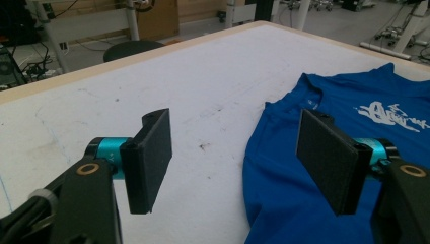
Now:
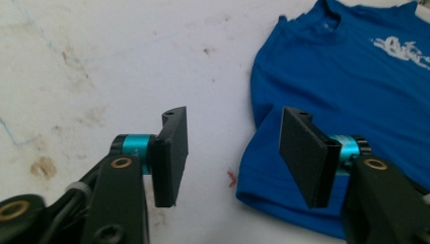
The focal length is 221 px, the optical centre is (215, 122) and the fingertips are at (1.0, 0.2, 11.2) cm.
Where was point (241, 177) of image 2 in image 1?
out of view
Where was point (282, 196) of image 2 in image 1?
out of view
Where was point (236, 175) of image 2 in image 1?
out of view
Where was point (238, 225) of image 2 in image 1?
out of view
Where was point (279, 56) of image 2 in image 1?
[268, 143]
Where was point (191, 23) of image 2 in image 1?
[188, 120]
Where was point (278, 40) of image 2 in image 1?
[266, 126]
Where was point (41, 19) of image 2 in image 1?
[63, 137]
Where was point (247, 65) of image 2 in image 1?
[240, 156]
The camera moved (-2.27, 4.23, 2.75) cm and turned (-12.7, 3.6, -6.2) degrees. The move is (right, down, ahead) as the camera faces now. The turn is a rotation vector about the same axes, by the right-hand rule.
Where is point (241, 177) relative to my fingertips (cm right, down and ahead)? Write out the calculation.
Same point in image 1: out of view, so can't triangulate
Depth by eye ≈ 14.8 cm
Right of the camera = (x - centre x) · depth / focal length = (241 - 215) · 14.8 / 221 = 1.7 cm
Down from the camera = (y - centre y) · depth / focal length = (177 - 122) · 14.8 / 221 = 3.7 cm
From the fingertips = (right, down, depth) - fingertips = (1.7, 3.7, 14.8) - (1.0, 0.2, 11.2) = (0.7, 3.5, 3.6) cm
If I closed now, would that point be between the fingertips? no
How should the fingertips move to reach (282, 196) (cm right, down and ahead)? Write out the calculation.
Same point in image 1: out of view, so can't triangulate
Depth by eye ≈ 14.5 cm
Right of the camera = (x - centre x) · depth / focal length = (282 - 215) · 14.5 / 221 = 4.4 cm
Down from the camera = (y - centre y) · depth / focal length = (196 - 122) · 14.5 / 221 = 4.9 cm
From the fingertips = (right, down, depth) - fingertips = (4.4, 4.9, 14.5) - (1.0, 0.2, 11.2) = (3.4, 4.7, 3.3) cm
If I closed now, would that point be between the fingertips? no
